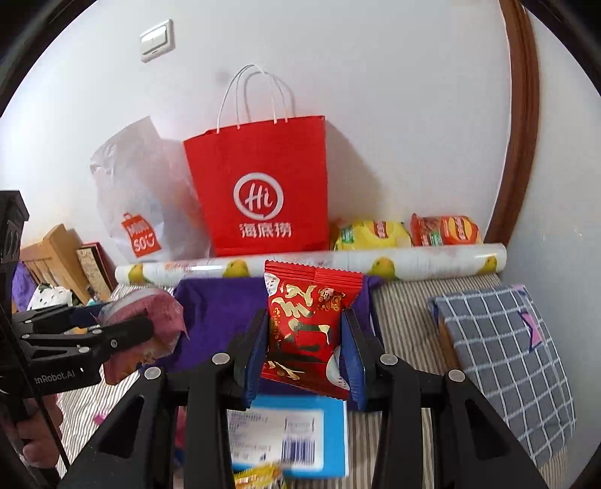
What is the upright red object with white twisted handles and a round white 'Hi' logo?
It is a red paper shopping bag.
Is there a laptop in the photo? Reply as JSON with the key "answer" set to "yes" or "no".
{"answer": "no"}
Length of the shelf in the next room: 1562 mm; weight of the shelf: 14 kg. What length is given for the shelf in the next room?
1562 mm
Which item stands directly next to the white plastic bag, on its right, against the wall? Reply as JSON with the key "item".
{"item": "red paper bag"}
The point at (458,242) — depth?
Close to 16.7 in.
